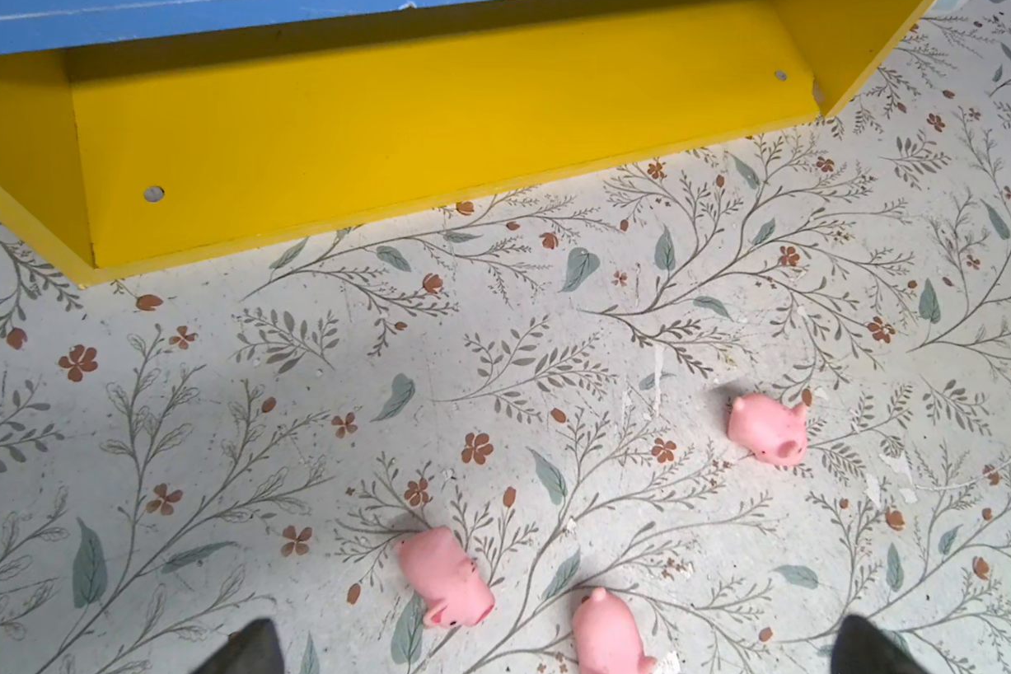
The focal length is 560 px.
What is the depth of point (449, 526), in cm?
27.7
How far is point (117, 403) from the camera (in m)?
0.27
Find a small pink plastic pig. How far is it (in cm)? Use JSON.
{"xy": [437, 567], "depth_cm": 24.4}
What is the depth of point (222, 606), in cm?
24.7
